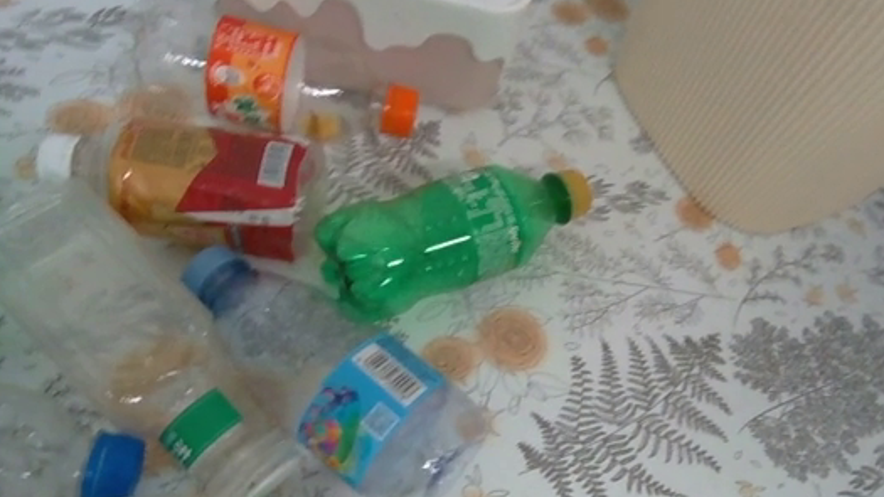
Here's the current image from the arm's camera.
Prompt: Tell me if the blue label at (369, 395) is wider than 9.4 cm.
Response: No

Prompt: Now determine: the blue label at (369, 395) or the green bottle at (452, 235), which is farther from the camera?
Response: As for the blue label at (369, 395) and the green bottle at (452, 235), the farther away is the green bottle.

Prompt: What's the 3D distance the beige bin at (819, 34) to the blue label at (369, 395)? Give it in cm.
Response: The segment joining the beige bin at (819, 34) and the blue label at (369, 395) has a length of 29.1 cm.

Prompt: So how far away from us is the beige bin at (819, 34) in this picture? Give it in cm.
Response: Measured from the camera, the beige bin at (819, 34) is 34.4 cm away.

